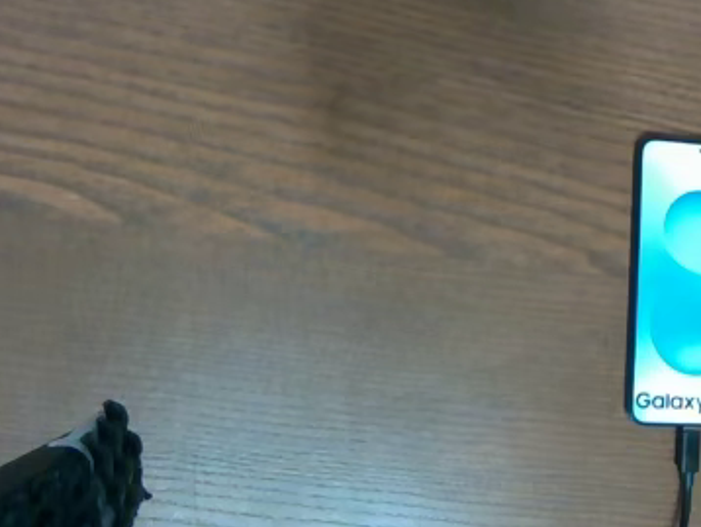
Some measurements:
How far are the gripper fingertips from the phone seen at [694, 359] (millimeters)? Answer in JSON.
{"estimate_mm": 291}

